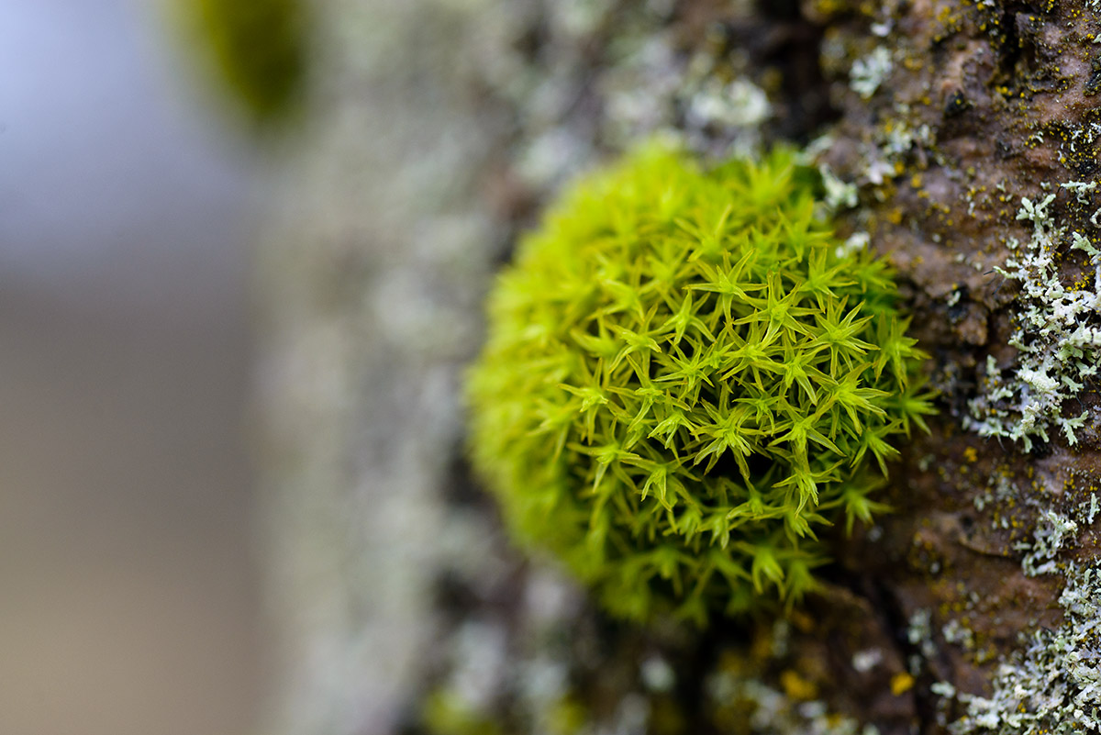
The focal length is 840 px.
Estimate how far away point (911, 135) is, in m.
0.049
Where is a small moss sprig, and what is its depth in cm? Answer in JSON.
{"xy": [689, 383], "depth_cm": 4.3}
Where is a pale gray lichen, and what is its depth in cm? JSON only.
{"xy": [1046, 543], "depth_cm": 4.5}
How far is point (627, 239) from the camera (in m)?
0.049
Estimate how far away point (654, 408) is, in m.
0.044
